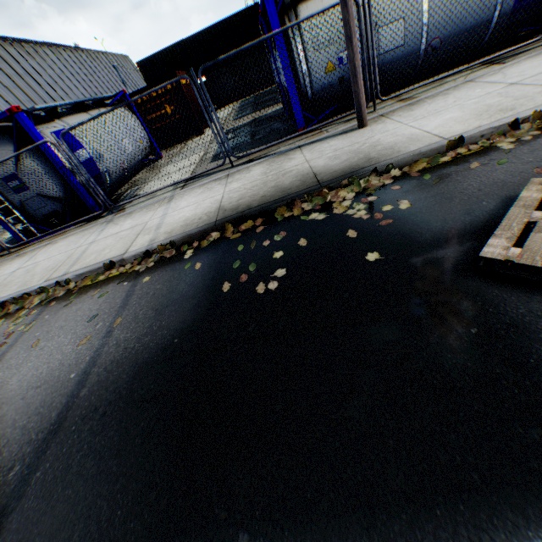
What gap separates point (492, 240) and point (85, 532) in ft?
12.2

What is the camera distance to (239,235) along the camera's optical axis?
4.34m

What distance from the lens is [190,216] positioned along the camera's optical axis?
5.31 metres

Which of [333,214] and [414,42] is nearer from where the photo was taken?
[333,214]

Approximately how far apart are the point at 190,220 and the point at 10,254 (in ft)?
24.0

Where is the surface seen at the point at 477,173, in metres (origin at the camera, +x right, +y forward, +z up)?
(2.61, 3.43, 1.24)

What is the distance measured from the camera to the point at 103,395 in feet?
8.83

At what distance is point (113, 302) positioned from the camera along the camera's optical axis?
4109mm

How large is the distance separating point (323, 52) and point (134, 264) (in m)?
6.51

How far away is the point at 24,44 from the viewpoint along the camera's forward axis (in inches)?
1082

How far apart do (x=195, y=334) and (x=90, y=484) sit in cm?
138

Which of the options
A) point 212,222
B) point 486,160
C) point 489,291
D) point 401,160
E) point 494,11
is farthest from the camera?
point 494,11

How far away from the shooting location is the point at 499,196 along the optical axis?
294 cm

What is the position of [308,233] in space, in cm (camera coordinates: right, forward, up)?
(52, 371, 52)

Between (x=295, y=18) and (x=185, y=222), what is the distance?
5424 millimetres

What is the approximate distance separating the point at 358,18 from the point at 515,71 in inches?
128

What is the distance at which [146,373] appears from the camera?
2.72m

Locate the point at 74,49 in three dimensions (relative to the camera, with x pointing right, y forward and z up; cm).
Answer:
(-2516, 3462, 2830)

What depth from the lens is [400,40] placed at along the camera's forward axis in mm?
6410

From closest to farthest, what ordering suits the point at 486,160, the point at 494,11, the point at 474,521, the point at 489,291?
1. the point at 474,521
2. the point at 489,291
3. the point at 486,160
4. the point at 494,11

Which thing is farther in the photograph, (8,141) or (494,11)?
(8,141)

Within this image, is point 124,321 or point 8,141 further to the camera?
point 8,141

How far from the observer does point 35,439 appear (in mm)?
2555
